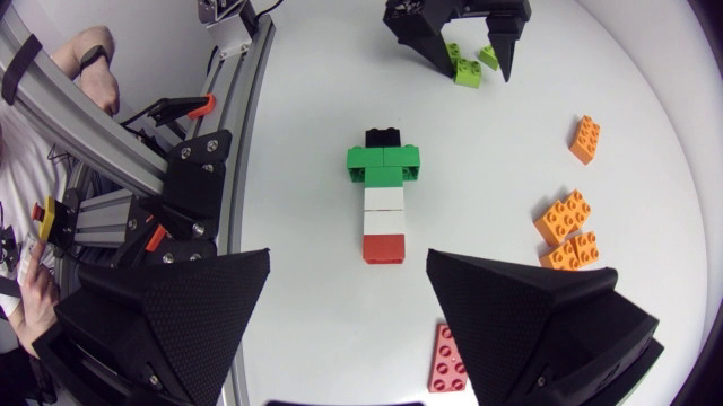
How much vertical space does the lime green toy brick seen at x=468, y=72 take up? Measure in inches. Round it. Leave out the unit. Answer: 1
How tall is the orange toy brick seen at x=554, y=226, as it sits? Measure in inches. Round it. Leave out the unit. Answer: 1
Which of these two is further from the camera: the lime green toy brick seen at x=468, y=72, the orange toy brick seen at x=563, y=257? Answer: lime green toy brick
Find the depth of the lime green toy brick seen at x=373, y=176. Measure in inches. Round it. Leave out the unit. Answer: 8
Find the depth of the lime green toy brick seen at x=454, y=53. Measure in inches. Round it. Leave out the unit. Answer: 11
